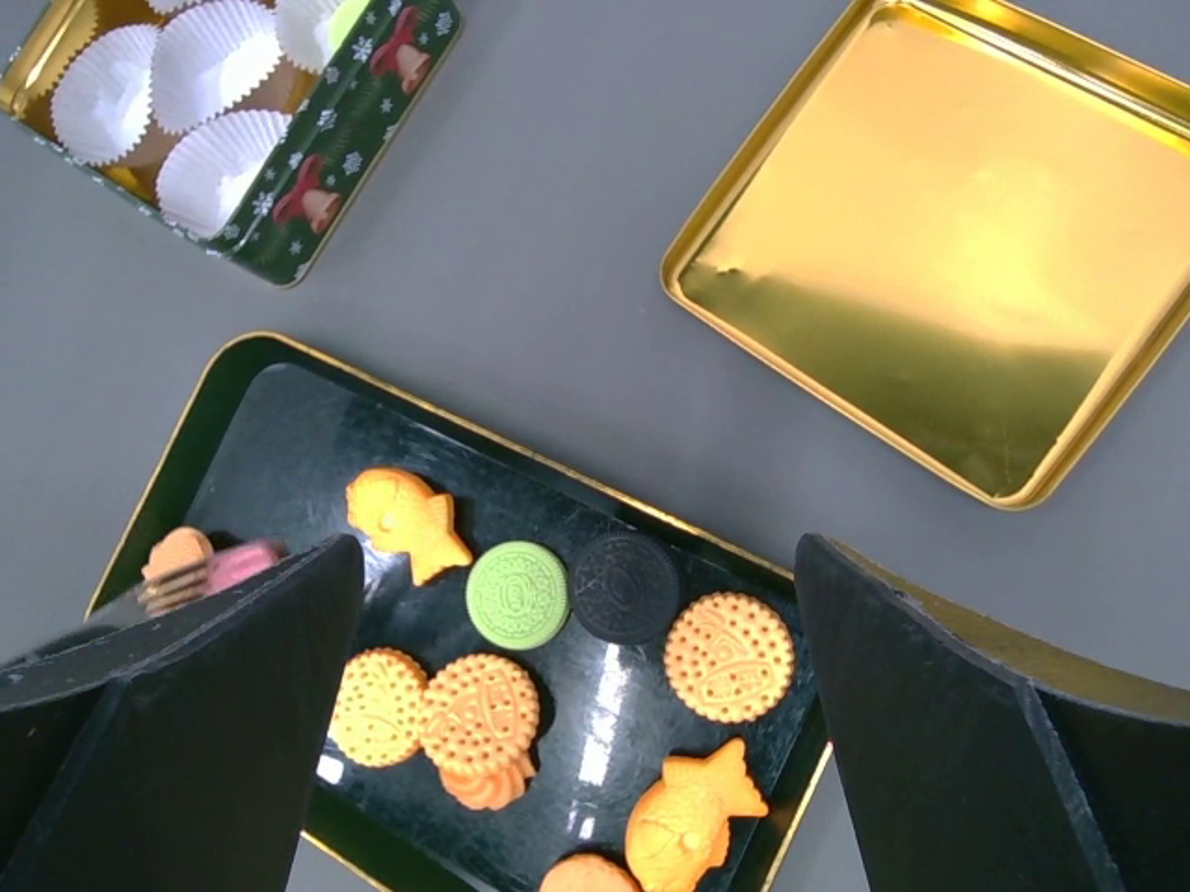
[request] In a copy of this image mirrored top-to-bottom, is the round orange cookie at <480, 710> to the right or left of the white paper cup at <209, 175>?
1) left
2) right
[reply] 2)
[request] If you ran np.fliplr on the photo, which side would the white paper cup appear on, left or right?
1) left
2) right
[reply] 2)
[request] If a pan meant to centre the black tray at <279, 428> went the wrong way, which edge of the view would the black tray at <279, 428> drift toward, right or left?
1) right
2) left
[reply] 2)
